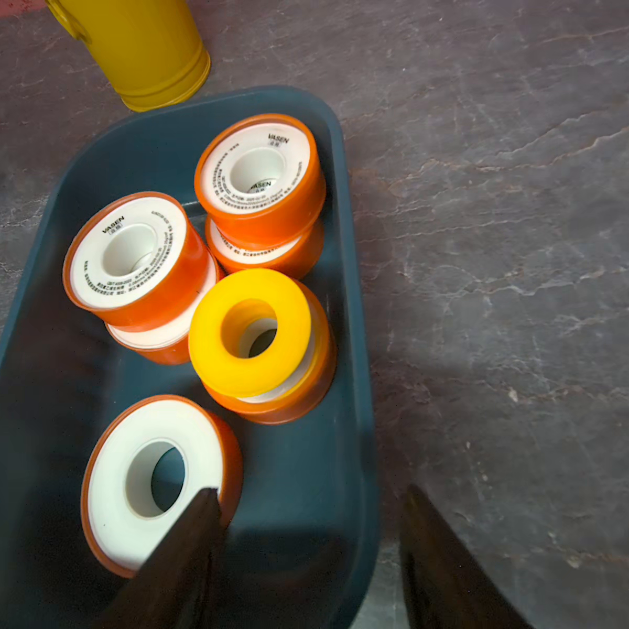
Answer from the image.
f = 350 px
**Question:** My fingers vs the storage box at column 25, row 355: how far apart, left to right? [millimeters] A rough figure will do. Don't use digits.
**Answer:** One hundred thirty-three millimetres to the left.

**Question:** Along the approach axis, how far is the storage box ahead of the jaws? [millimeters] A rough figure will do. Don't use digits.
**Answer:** Seventy-seven millimetres.

